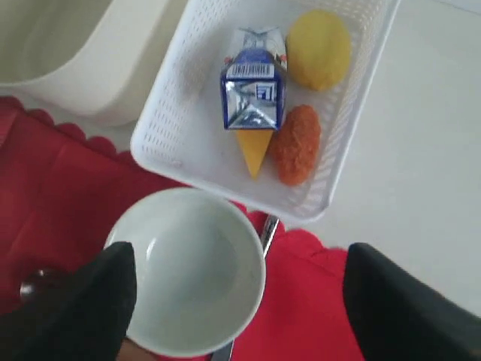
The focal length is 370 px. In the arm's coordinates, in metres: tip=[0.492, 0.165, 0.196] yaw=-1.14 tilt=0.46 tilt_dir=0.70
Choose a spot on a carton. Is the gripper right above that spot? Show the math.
Carton: pixel (253, 90)
Going straight down, the gripper lands at: (266, 224)
Error right in the image ≈ -0.008 m
Error up in the image ≈ 0.102 m
Image right, in the arm's axes = (cos(yaw), sin(yaw)) = (cos(-1.14), sin(-1.14)) = (0.418, -0.909)
Image up, in the arm's axes = (-sin(yaw), cos(yaw)) = (0.909, 0.418)
Move = error right · image right + error up · image up = -0.008 · (0.418, -0.909) + 0.102 · (0.909, 0.418) = (0.089, 0.050) m
Goal = tip + move = (0.492, 0.165) + (0.089, 0.050) = (0.581, 0.215) m
Length of the move = √(0.089² + 0.050²) = 0.102 m
Lined up (within 0.02 m)? 0.102 ≥ 0.02, so no
